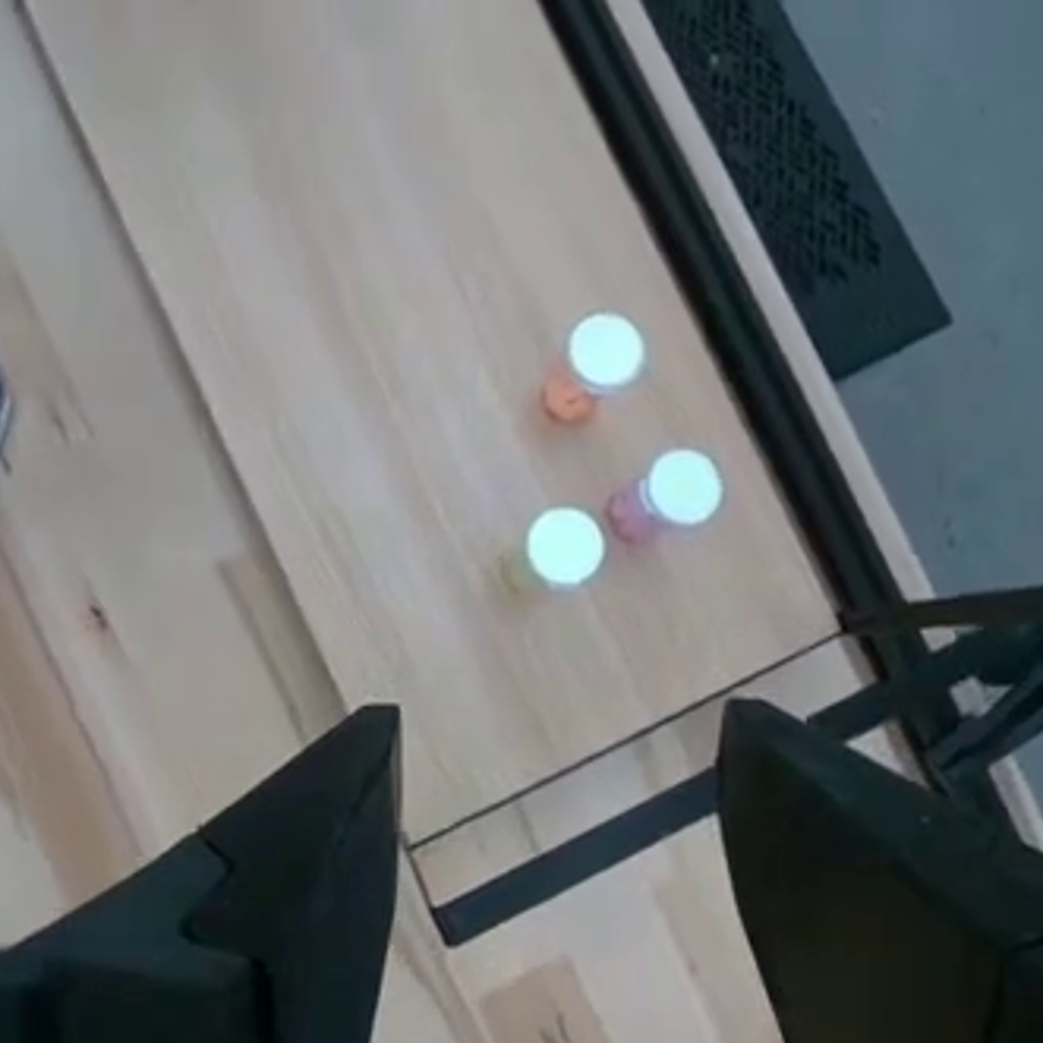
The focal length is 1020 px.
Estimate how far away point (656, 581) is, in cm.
41.3
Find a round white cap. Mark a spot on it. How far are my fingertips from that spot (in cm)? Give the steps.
Where the fingertips would meet: at (559, 747), depth ≈ 10.9 cm
Round white cap: at (682, 486), depth ≈ 35.3 cm
Ahead = object depth − fingertip depth = 35.3 − 10.9 = 24.4 cm
Right of the fingertips ≈ 6.6 cm
Down from the fingertips ≈ -4.9 cm
Distance = √(ahead² + right² + down²) = √(24.4² + 6.6² + (-4.9)²) = 25.7 cm
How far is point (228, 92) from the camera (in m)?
0.411
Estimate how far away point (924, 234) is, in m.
1.446
